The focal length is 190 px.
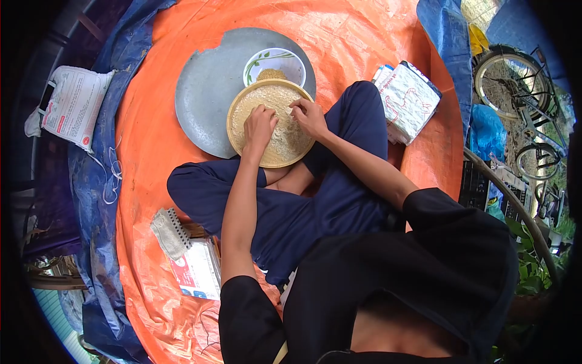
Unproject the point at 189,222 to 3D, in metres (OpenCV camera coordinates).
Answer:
(-0.380, 0.164, 0.566)

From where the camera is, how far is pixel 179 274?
536 millimetres

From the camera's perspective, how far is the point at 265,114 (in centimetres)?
45.4

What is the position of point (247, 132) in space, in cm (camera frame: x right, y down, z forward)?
(-12.9, -11.2, 46.2)

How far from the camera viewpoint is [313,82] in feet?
1.881

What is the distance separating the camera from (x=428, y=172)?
1.793ft

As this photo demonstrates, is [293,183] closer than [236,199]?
No

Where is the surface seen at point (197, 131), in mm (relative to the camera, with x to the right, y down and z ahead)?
(-341, -149, 558)

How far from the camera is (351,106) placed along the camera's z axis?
0.483m

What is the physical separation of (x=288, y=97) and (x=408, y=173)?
0.471 meters

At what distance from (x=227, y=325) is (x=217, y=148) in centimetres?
52.4

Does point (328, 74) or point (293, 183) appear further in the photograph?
point (328, 74)

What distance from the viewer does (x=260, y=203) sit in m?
0.436

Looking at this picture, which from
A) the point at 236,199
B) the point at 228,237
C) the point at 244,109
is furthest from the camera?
the point at 244,109

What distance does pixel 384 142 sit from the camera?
18.59 inches

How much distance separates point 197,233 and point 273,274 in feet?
1.174

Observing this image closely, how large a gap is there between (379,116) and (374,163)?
0.601 ft

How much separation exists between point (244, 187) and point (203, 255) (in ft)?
1.089

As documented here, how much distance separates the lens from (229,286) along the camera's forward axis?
0.253m

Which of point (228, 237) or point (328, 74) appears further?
point (328, 74)

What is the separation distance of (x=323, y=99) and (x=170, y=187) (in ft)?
1.871

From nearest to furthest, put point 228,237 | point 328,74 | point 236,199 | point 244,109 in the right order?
point 228,237
point 236,199
point 244,109
point 328,74

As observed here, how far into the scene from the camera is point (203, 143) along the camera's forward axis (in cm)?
55.9
